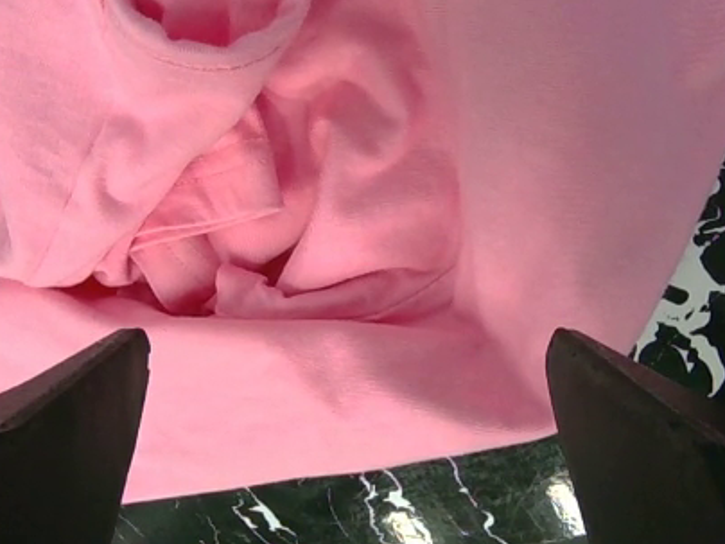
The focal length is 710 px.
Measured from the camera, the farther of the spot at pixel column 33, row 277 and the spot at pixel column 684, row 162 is the spot at pixel column 33, row 277.
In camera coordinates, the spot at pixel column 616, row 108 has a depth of 15.6 centimeters.
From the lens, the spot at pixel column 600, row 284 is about 17.0 centimeters away.
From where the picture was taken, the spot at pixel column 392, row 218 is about 20.5 centimeters away.
